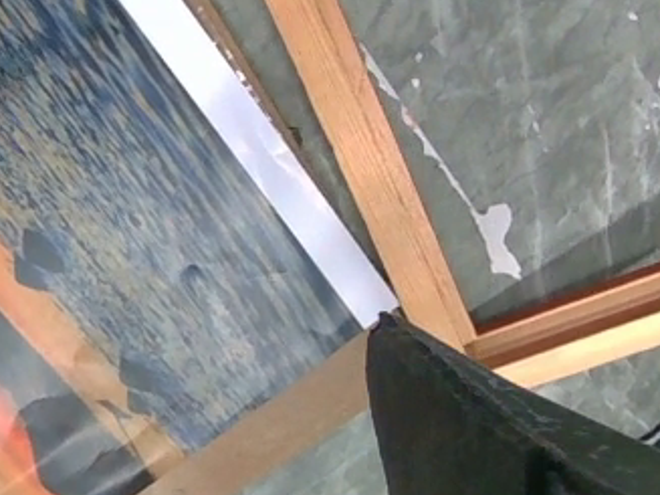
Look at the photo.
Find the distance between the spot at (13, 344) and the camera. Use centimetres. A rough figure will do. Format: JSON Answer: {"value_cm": 30}
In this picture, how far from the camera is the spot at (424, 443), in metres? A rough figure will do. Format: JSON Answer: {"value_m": 0.12}
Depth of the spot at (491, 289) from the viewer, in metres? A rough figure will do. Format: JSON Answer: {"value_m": 0.36}
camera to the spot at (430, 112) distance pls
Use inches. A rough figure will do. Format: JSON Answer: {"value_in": 13}
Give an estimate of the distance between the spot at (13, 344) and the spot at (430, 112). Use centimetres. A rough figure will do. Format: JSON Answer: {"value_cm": 17}
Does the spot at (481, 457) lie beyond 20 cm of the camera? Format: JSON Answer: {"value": false}
